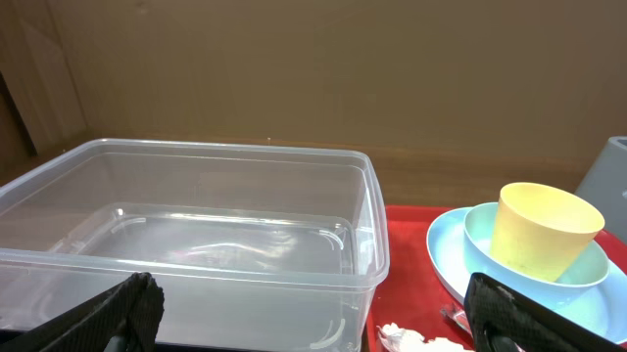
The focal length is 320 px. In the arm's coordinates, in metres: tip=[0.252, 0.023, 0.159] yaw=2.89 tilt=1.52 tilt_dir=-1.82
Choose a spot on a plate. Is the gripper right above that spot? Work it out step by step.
Plate: at (598, 311)
Going straight down, the gripper lands: below the image
Error right in the image ≈ 0.260 m
Error up in the image ≈ 0.125 m
Image right, in the arm's axes = (cos(yaw), sin(yaw)) = (cos(2.89), sin(2.89)) = (-0.969, 0.249)
Image up, in the arm's axes = (-sin(yaw), cos(yaw)) = (-0.249, -0.969)
Move = error right · image right + error up · image up = 0.260 · (-0.969, 0.249) + 0.125 · (-0.249, -0.969) = (-0.283, -0.056) m
Goal = tip + move = (0.252, 0.023) + (-0.283, -0.056) = (-0.031, -0.033) m
Distance to move = √((-0.283)² + (-0.056)²) = 0.288 m
Lined up (within 0.02 m)? 0.288 ≥ 0.02, so no
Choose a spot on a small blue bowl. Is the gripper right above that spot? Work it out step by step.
Small blue bowl: at (586, 273)
Going straight down, the gripper lands: below the image
Error right in the image ≈ 0.244 m
Error up in the image ≈ 0.136 m
Image right, in the arm's axes = (cos(yaw), sin(yaw)) = (cos(2.89), sin(2.89)) = (-0.969, 0.249)
Image up, in the arm's axes = (-sin(yaw), cos(yaw)) = (-0.249, -0.969)
Move = error right · image right + error up · image up = 0.244 · (-0.969, 0.249) + 0.136 · (-0.249, -0.969) = (-0.270, -0.071) m
Goal = tip + move = (0.252, 0.023) + (-0.270, -0.071) = (-0.018, -0.048) m
Distance to move = √((-0.270)² + (-0.071)²) = 0.279 m
Lined up (within 0.02 m)? 0.279 ≥ 0.02, so no
